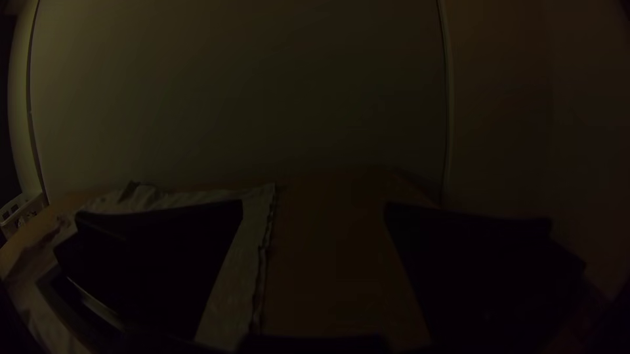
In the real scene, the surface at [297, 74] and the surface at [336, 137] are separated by 19.5 cm, point to point.
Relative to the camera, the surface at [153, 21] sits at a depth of 44.2 cm.
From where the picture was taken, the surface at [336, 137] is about 59.7 cm away.
